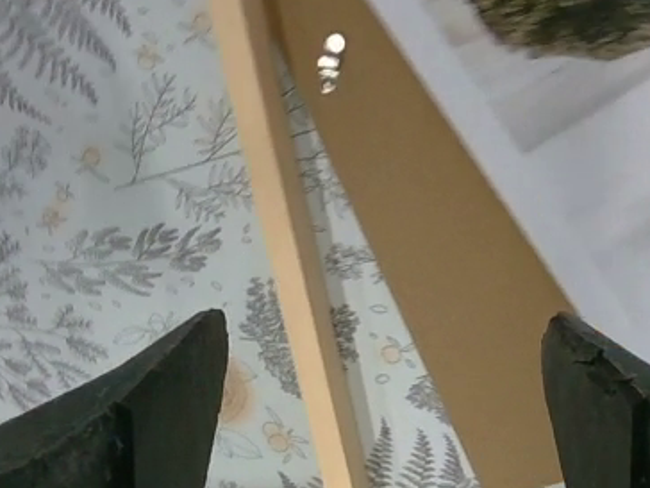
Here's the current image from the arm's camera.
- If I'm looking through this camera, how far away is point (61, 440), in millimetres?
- approx. 86 millimetres
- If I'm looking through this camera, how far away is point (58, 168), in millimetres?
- approx. 354 millimetres
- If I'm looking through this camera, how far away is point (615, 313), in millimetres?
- approx. 280 millimetres
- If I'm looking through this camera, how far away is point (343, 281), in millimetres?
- approx. 320 millimetres
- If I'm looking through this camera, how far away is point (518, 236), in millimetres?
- approx. 284 millimetres
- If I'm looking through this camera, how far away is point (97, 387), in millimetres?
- approx. 107 millimetres
